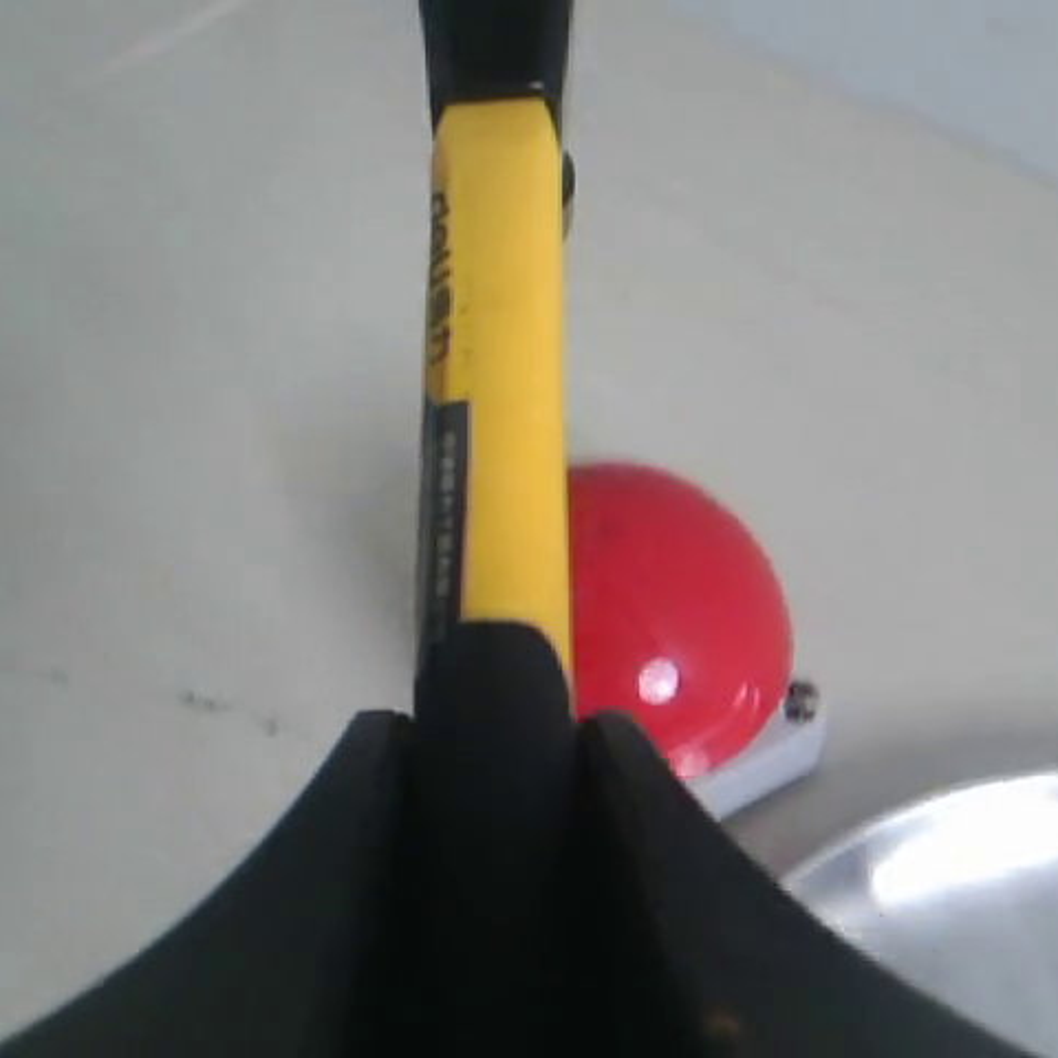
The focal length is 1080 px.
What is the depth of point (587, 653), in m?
0.25
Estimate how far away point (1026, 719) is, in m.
0.29
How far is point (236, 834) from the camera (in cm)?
30.6
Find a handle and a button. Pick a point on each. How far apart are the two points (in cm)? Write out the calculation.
Handle: at (497, 333), depth ~ 11.3 cm
Button: at (684, 611), depth ~ 25.2 cm
Gap across the image ~ 6.3 cm
Depth gap = 25.2 - 11.3 = 13.9 cm
Straight-line distance = sqrt(gap across the image**2 + depth gap**2) = sqrt(6.3**2 + 13.9**2) = 15.3 cm
